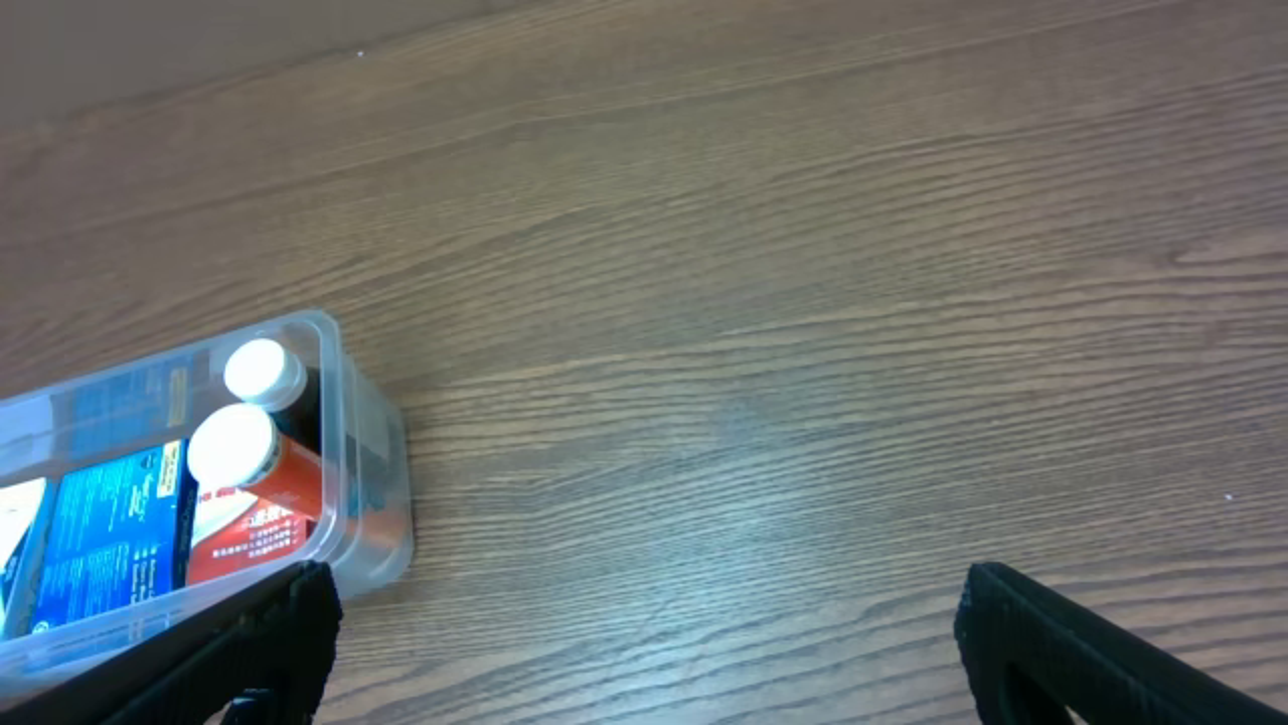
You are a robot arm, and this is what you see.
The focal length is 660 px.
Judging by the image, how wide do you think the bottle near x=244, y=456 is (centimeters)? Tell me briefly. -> About 3.0 cm, judging by the image.
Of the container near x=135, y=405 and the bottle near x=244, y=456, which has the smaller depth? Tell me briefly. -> The bottle is closer to the camera.
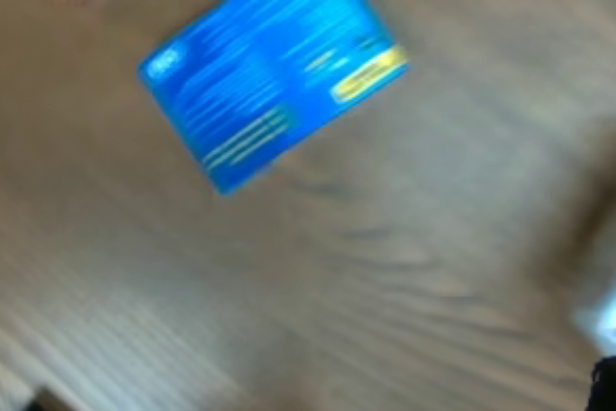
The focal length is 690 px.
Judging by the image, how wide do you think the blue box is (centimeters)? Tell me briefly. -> About 8.0 cm, judging by the image.
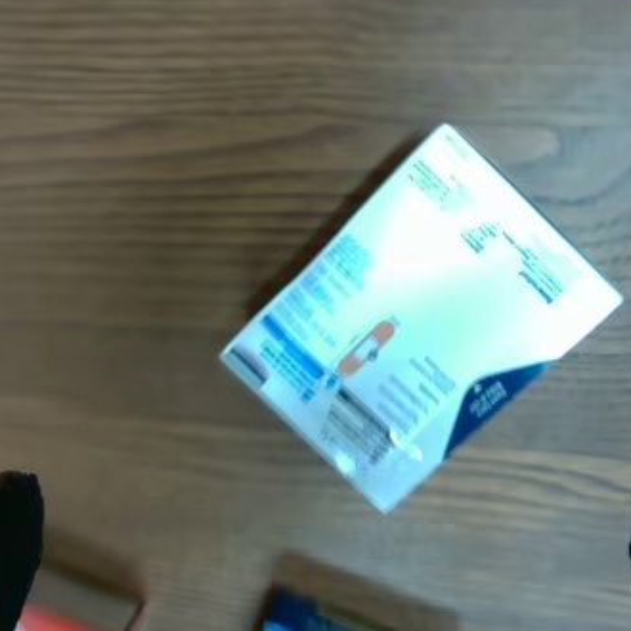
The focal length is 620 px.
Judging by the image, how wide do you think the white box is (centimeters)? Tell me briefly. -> About 10.8 cm, judging by the image.
